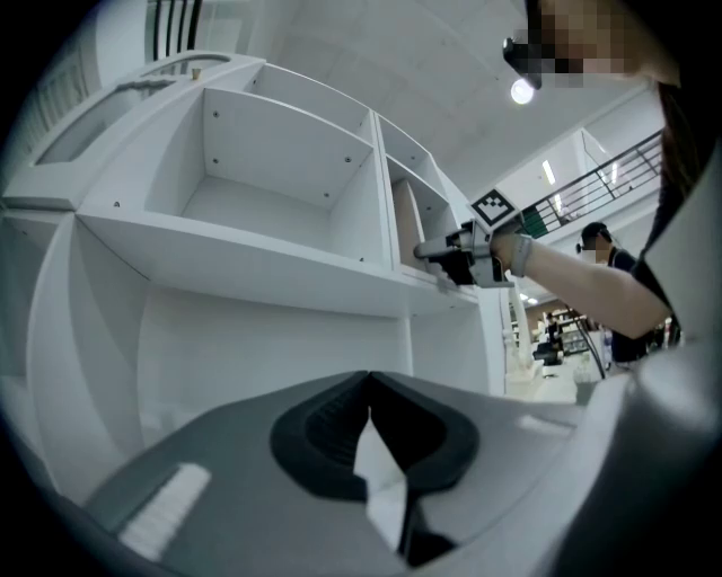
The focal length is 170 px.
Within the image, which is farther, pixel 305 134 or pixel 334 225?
pixel 334 225

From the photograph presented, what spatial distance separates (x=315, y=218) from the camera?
1.605 feet

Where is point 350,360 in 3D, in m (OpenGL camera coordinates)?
(-0.035, -0.193, -0.429)

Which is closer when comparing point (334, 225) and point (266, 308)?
point (266, 308)

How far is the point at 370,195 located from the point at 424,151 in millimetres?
532

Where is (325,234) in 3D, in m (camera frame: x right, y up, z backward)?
(-0.114, 0.158, -0.492)

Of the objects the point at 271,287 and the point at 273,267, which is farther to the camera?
the point at 271,287

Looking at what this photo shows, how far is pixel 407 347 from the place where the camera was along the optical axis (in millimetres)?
541

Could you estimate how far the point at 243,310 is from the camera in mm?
327

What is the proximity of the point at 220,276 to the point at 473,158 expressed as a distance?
5.456 m

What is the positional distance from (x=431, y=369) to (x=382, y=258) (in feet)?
1.313

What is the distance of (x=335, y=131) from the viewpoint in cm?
28.8

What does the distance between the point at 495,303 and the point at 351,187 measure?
1.242 m

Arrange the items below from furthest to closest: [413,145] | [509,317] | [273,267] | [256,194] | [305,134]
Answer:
[509,317], [413,145], [256,194], [305,134], [273,267]

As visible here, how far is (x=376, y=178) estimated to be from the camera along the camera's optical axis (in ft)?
0.967

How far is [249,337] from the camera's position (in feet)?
1.051

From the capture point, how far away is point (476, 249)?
0.230 m

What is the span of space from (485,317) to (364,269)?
3.376 feet

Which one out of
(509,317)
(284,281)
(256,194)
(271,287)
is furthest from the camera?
(509,317)

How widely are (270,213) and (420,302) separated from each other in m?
0.454

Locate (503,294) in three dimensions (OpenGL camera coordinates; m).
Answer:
(1.120, -0.058, -1.135)

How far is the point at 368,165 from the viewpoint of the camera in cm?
33.7

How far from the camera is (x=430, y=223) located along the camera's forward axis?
535 mm
